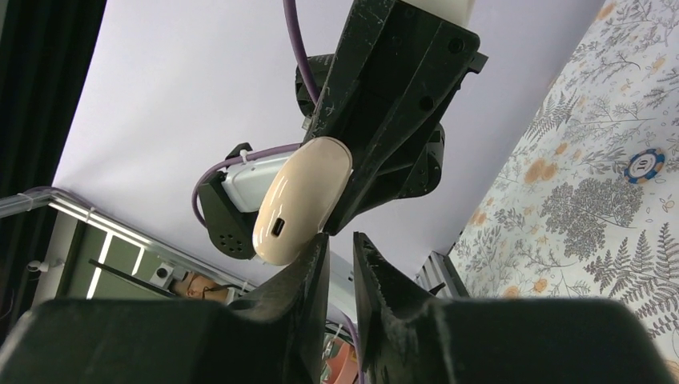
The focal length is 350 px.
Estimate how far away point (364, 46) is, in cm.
18.0
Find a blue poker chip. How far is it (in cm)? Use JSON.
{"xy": [647, 162], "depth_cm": 35.5}
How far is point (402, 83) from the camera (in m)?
0.198
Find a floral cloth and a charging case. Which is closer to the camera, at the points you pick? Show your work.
Floral cloth: pixel (572, 232), depth ≈ 41.6 cm
Charging case: pixel (305, 191), depth ≈ 12.5 cm
Compare the depths: 12.5 < 41.6
Answer: charging case
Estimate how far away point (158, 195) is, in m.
0.848
